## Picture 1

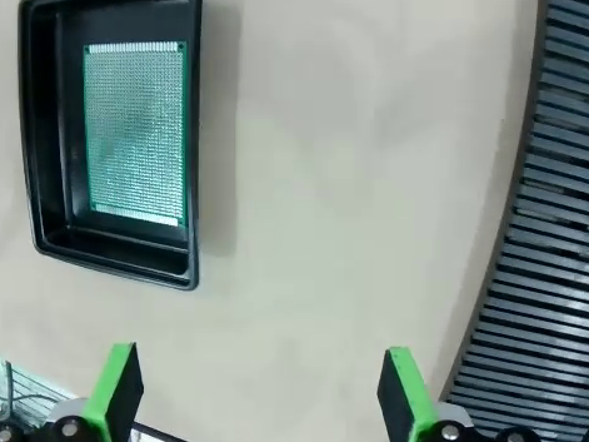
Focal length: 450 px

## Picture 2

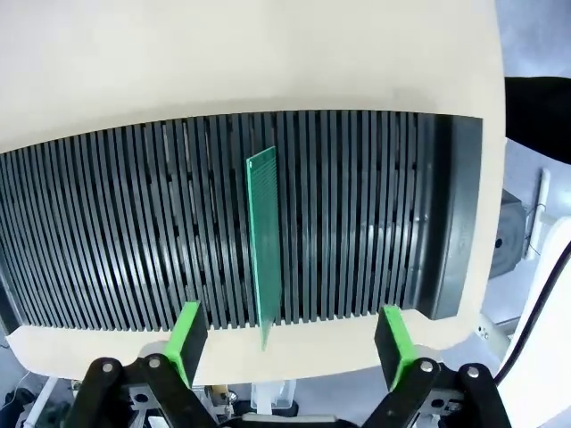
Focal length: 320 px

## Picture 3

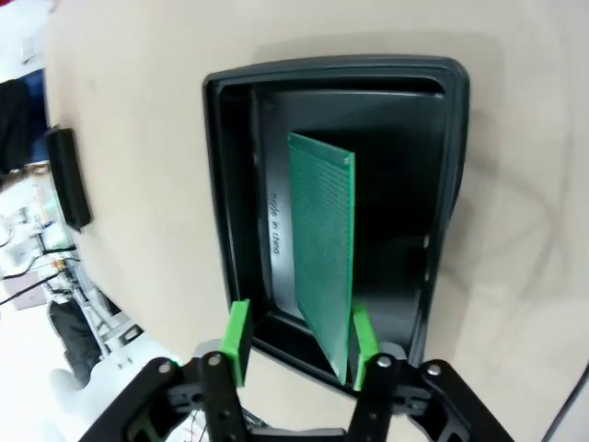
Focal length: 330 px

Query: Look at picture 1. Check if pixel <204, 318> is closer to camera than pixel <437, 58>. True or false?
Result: False.
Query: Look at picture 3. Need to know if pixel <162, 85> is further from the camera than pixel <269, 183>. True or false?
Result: True.
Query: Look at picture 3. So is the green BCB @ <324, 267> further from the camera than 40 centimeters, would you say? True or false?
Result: False.
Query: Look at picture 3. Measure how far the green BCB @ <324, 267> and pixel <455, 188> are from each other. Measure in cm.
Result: 7.7 centimeters.
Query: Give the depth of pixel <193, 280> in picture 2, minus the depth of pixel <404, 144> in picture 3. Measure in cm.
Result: 10.4 centimeters.
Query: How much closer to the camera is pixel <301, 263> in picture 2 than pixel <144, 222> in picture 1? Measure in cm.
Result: 4.2 centimeters.
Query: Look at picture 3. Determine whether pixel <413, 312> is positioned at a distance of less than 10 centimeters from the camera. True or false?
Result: False.
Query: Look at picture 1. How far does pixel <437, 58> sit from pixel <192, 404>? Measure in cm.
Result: 31.8 centimeters.
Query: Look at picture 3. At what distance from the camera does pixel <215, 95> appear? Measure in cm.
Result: 17.1 centimeters.
